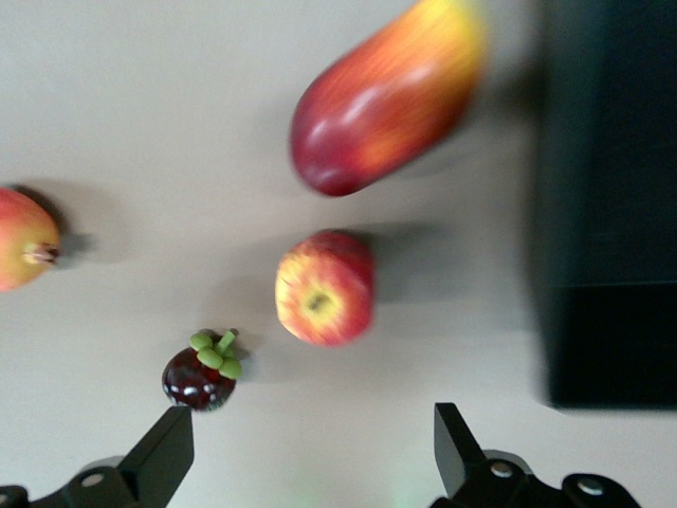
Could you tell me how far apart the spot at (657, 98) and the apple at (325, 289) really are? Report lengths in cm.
21.2 cm
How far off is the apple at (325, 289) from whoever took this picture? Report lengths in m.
0.253 m
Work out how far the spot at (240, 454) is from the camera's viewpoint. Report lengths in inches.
18.1 in
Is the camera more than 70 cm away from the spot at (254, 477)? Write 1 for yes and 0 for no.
0
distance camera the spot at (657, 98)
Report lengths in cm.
22.1 cm
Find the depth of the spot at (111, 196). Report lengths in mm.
313 mm
